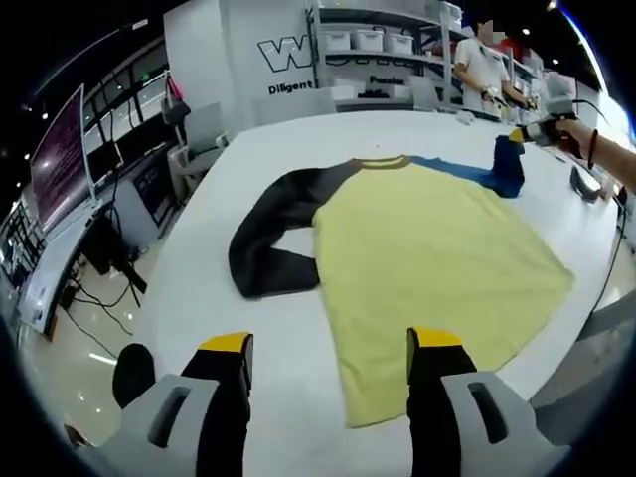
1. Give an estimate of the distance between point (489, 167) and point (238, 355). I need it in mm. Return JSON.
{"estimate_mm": 620}
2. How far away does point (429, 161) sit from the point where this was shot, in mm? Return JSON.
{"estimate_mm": 410}
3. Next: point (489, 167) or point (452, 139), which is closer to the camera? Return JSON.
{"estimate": "point (489, 167)"}
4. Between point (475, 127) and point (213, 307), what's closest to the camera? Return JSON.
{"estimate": "point (213, 307)"}
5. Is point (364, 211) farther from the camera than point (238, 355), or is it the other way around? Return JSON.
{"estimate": "point (364, 211)"}
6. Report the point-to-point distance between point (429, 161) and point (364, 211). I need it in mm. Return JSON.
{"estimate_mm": 253}
